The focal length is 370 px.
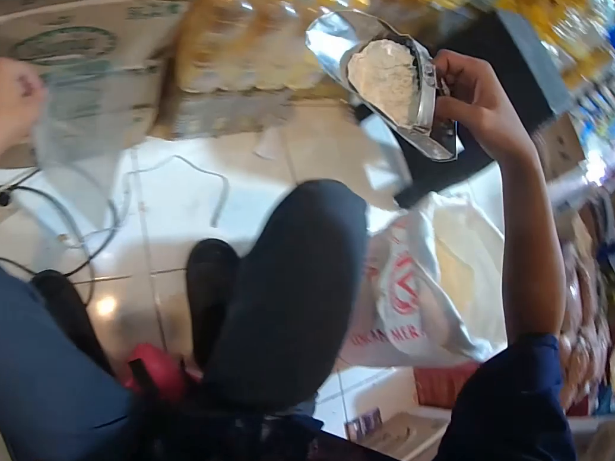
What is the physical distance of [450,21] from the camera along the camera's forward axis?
797 mm

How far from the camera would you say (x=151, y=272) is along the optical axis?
2.335 feet

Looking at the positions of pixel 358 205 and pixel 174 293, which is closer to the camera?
pixel 358 205

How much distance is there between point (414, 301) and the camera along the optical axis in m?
0.54

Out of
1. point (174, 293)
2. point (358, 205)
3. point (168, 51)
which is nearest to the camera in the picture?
point (358, 205)

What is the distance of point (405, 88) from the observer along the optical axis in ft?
1.02

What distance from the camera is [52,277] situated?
1.964ft

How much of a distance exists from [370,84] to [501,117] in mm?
128

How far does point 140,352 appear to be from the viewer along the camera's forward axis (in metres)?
0.62

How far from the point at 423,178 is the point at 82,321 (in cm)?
99.1

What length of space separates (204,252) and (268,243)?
13.52 inches

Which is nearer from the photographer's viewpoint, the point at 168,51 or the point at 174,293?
the point at 168,51

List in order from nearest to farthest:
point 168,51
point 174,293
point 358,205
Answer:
1. point 358,205
2. point 168,51
3. point 174,293

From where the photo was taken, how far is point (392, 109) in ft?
1.02

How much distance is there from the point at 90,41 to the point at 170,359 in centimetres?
53.2

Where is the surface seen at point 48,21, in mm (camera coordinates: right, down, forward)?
(-304, -252, 302)

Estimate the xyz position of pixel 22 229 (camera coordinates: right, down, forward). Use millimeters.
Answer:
(-566, 17, 571)

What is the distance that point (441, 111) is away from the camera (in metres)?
0.31

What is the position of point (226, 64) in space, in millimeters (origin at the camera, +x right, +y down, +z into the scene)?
(-125, -273, 544)

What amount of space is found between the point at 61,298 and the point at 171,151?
417 millimetres

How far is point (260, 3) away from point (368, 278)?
1.614 ft

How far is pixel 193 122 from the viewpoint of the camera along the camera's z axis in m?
0.76
